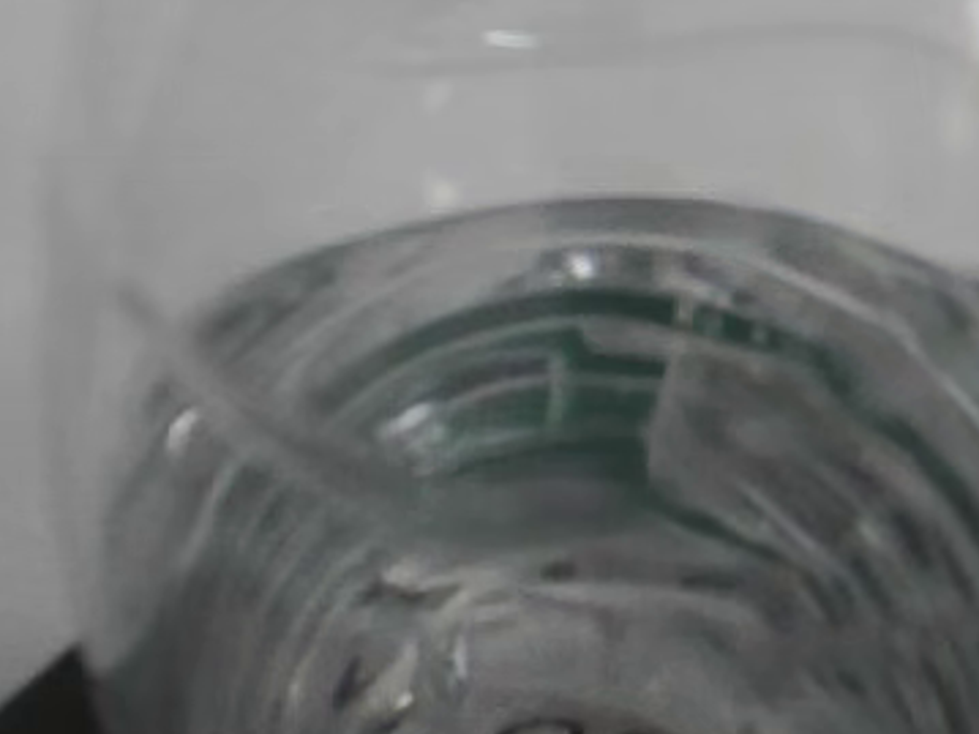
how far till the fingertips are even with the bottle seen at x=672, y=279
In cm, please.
About 9.2 cm.
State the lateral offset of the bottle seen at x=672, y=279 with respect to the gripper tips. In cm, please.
I'd say 1.4 cm right.
